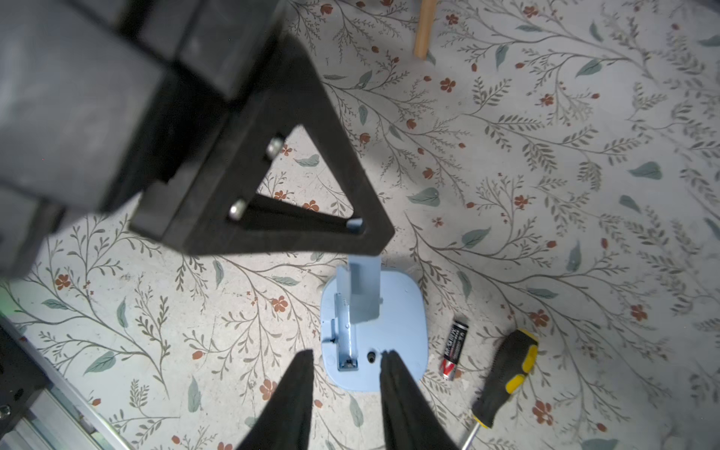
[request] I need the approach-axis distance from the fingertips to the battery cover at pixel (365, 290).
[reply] Roughly 2.8 centimetres.
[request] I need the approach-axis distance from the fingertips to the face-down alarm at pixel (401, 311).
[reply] Roughly 9.4 centimetres.
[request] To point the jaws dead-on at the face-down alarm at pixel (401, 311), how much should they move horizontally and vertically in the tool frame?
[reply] Right by 4.2 centimetres, down by 7.0 centimetres.
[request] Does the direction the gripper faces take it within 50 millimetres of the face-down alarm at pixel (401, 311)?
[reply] nope
